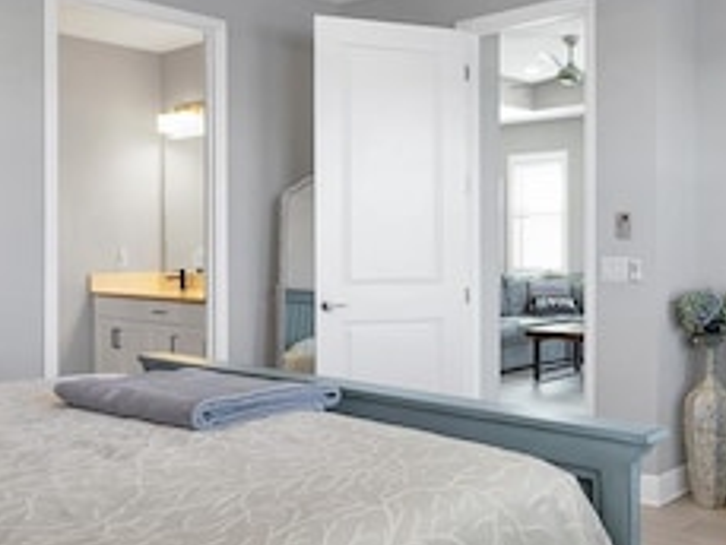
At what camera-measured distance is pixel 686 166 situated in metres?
3.60

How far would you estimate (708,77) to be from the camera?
358cm

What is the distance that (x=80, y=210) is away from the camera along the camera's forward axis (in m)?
6.15

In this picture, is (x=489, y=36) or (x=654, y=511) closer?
(x=654, y=511)

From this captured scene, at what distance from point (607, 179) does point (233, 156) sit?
1.97 metres

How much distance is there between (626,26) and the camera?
3516 mm

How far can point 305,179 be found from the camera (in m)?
4.71

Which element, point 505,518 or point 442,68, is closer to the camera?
point 505,518

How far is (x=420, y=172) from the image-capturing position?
13.5ft

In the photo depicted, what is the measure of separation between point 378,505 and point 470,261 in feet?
9.61

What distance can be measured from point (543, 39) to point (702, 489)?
411cm

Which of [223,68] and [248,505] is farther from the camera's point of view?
[223,68]

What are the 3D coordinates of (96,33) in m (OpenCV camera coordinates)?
(-1.68, -1.63, 5.99)

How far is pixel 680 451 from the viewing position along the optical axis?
141 inches

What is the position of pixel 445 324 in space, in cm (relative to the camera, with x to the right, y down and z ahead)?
(47, 27, 415)

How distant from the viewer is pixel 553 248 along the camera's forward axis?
8909mm

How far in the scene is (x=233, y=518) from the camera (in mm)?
1352

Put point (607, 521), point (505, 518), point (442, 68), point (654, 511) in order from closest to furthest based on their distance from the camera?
1. point (505, 518)
2. point (607, 521)
3. point (654, 511)
4. point (442, 68)

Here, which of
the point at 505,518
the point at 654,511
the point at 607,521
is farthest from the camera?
the point at 654,511

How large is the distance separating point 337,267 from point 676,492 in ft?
6.35

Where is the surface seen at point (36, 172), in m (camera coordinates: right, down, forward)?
(-1.30, -0.43, 3.84)

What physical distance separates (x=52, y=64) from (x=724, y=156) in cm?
303

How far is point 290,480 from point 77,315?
15.9 ft
